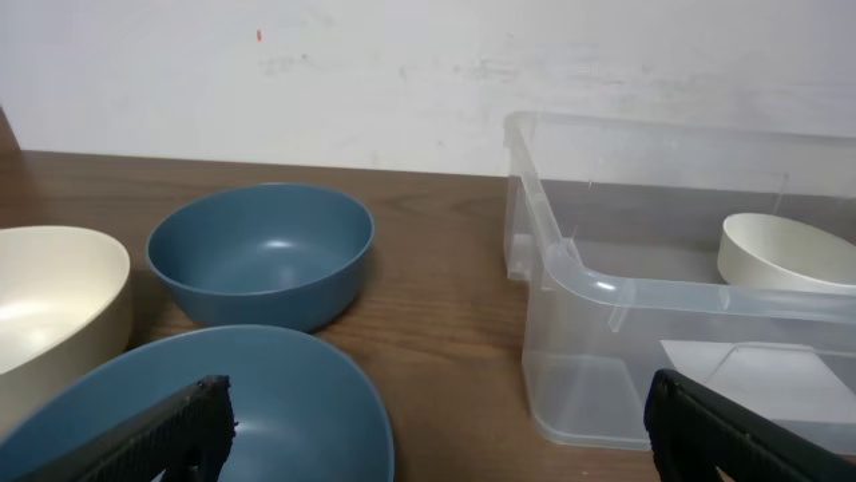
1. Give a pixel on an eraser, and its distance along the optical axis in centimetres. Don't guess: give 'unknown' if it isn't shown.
unknown
2. Locate any container and estimate the distance from the camera (centimetres). Don't guess: give 'unknown' if it isn't shown.
[601, 289], 19 centimeters
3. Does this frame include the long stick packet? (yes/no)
No.
